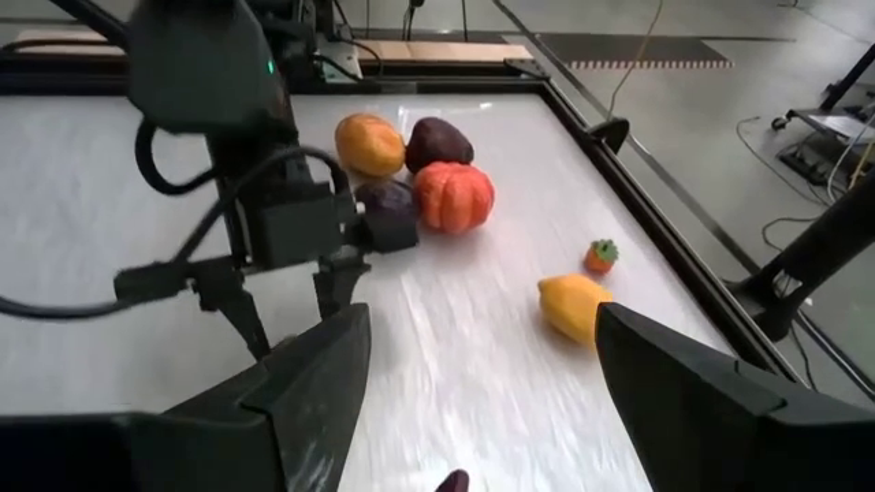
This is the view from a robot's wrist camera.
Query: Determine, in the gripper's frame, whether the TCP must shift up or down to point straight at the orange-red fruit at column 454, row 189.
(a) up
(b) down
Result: b
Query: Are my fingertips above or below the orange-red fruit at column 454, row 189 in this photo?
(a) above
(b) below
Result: b
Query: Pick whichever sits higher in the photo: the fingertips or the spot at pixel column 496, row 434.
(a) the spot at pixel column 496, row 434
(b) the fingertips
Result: b
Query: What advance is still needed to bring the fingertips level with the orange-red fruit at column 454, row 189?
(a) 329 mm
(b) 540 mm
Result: a
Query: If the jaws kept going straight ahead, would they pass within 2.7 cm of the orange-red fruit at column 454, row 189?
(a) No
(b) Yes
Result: a
